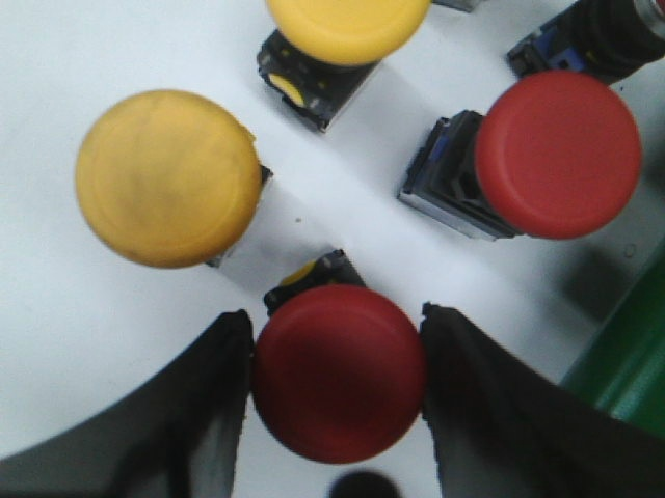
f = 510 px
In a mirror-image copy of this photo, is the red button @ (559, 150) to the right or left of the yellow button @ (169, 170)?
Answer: left
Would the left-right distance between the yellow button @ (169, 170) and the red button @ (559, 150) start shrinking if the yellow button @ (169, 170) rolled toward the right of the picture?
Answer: yes
